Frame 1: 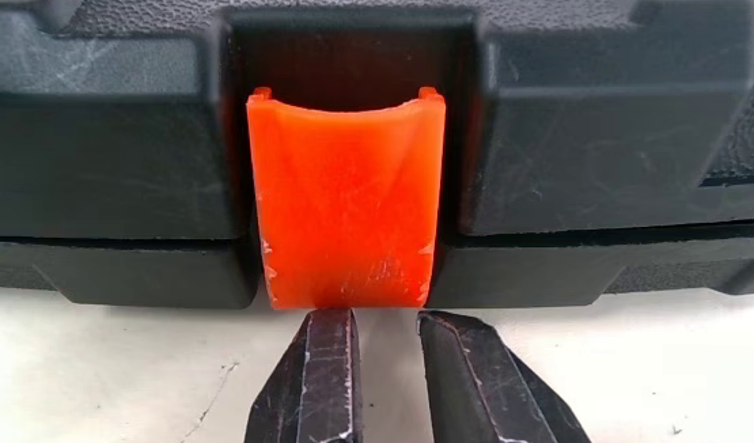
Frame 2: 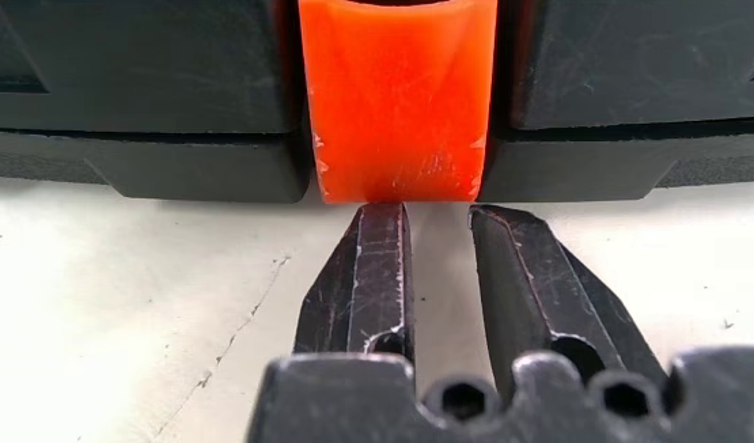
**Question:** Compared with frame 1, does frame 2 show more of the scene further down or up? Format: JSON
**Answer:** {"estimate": "down"}

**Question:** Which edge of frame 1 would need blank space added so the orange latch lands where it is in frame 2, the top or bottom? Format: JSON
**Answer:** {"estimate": "bottom"}

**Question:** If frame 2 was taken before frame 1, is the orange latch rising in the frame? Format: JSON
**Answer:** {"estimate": "no"}

